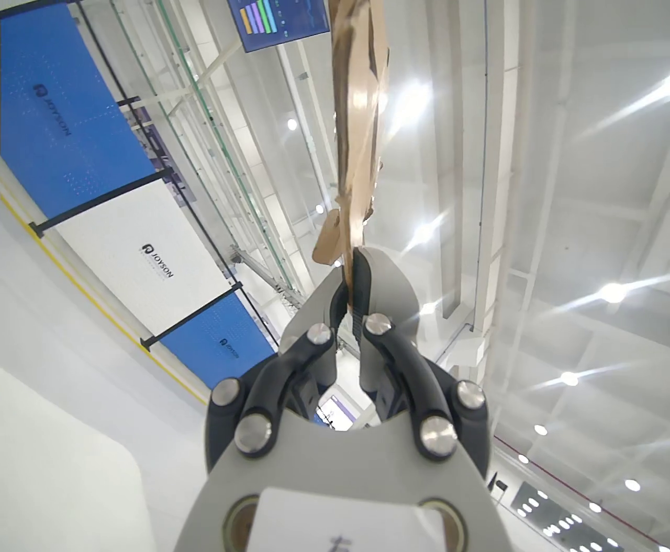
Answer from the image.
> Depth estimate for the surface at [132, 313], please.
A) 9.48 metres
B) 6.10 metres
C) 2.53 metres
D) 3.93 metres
C)
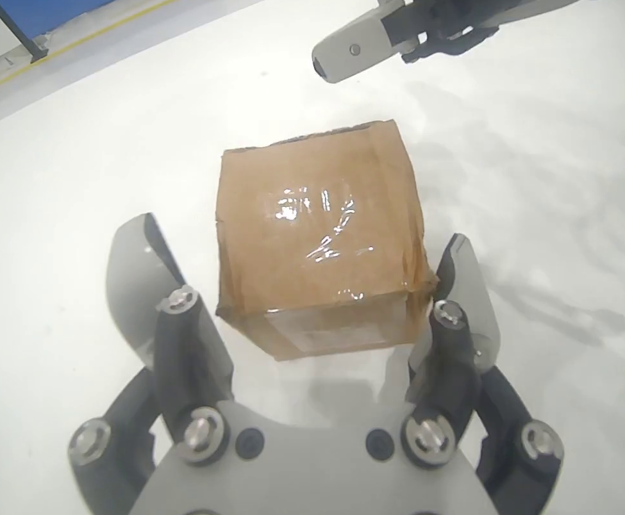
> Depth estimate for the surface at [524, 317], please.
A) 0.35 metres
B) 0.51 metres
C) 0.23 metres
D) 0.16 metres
D)
